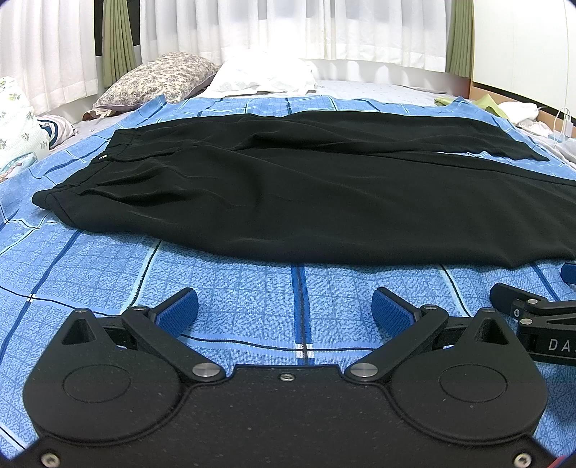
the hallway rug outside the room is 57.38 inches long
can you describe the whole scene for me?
a black piece of fabric is spread out across a blue bedspread with a pattern of lines. pillows and white curtains are in the background, with green drapes beside them. black gripper parts with blue pads show at the bottom and right edge.

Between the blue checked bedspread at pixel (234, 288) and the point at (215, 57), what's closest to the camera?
the blue checked bedspread at pixel (234, 288)

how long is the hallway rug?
57.38 inches

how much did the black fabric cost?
can't tell from the photo

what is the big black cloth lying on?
a blue bedspread with lines on it

